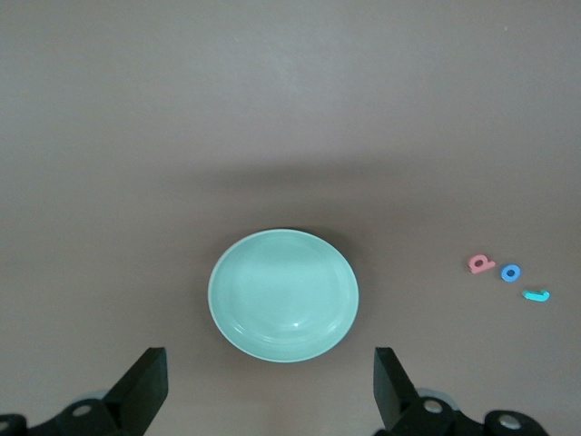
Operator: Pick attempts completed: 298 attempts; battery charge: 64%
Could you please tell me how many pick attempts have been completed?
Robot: 298 attempts
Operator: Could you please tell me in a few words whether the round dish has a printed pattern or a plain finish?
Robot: Plain, slightly glossy finish
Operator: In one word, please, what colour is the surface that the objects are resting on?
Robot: Grey
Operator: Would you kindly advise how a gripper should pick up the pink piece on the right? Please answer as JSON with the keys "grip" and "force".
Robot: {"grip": "pinch its sides with the fingertips", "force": "gentle"}
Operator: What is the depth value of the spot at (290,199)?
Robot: About 45.1 centimeters
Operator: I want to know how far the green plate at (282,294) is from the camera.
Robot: About 48.8 centimeters
